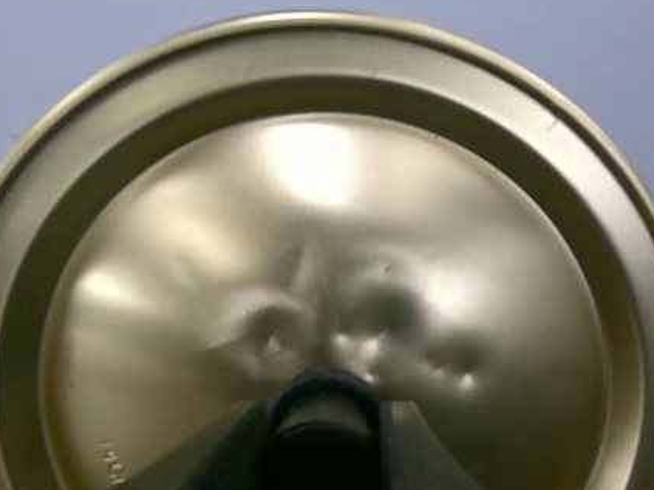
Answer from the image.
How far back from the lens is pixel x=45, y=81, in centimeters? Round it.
about 42 centimeters
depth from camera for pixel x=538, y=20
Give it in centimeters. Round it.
about 40 centimeters
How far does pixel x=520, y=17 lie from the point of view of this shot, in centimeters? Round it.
about 40 centimeters
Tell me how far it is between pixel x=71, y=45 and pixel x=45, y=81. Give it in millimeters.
about 31 millimeters
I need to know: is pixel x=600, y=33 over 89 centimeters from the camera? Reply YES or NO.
NO
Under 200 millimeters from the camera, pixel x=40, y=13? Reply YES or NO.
NO
